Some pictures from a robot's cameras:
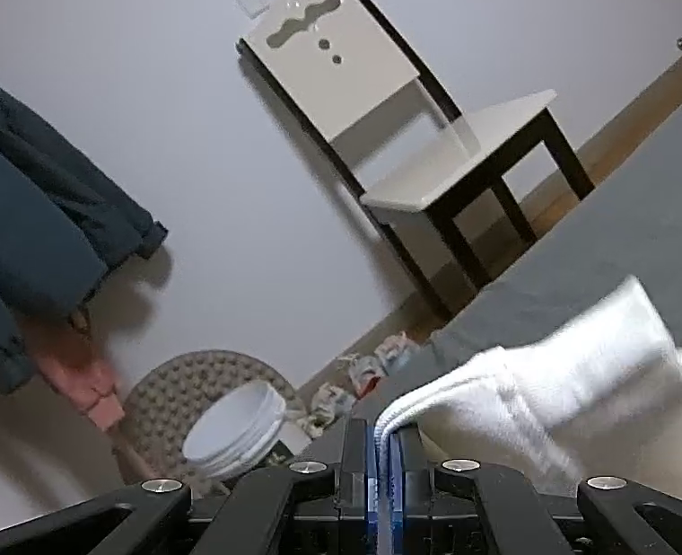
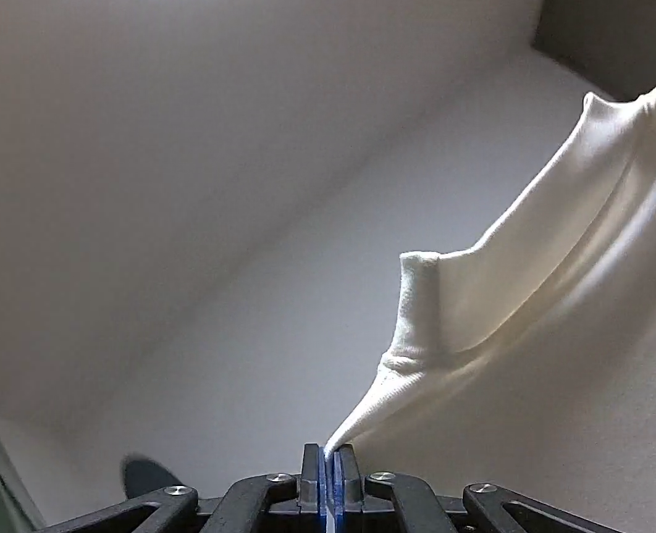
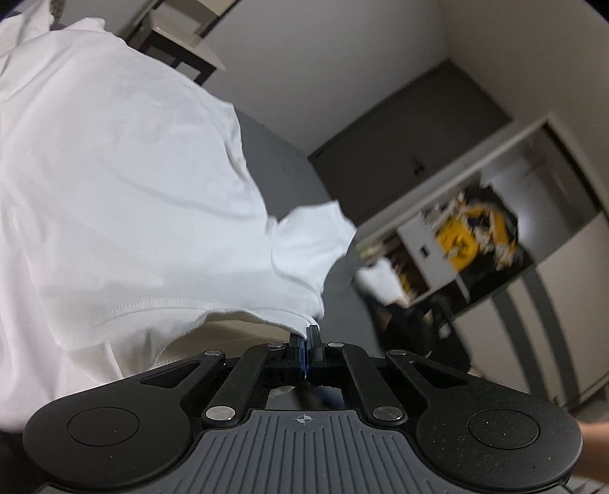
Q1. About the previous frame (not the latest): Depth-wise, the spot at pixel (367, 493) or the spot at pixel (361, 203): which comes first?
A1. The spot at pixel (367, 493)

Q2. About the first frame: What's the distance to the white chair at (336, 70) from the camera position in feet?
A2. 5.6 feet

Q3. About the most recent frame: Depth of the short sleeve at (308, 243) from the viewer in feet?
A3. 1.5 feet

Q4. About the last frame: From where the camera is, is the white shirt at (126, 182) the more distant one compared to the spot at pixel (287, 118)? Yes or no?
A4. No

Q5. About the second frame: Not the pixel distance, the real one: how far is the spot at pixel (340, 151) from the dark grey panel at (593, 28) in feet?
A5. 5.5 feet

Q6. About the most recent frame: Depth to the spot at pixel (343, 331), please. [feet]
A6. 1.3 feet

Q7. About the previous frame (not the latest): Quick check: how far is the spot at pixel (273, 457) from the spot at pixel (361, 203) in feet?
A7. 3.5 feet

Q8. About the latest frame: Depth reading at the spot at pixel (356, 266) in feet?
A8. 2.1 feet

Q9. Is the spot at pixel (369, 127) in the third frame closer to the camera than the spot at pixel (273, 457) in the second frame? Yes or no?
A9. No

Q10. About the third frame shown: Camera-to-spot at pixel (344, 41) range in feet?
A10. 5.3 feet

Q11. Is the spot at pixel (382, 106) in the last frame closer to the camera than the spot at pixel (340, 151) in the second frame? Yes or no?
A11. No

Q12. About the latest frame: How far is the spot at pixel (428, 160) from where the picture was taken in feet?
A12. 7.4 feet

